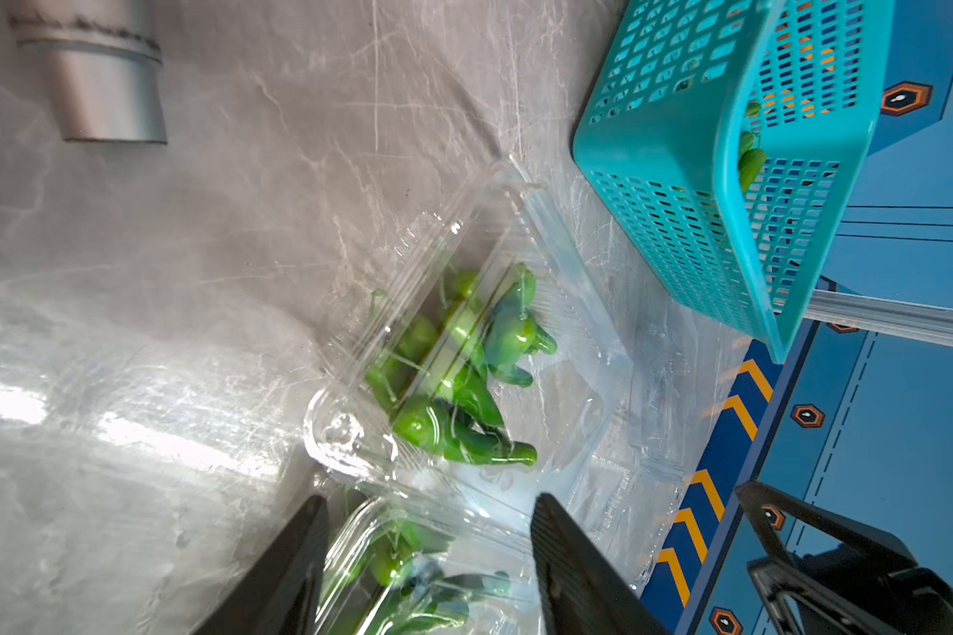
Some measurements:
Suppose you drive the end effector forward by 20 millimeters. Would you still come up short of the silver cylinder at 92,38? Yes.
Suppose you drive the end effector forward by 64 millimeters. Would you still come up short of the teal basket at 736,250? Yes.
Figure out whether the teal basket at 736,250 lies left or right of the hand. right
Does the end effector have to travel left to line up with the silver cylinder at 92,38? Yes.
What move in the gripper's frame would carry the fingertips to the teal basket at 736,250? Right by 164 millimeters, up by 29 millimeters, forward by 124 millimeters.
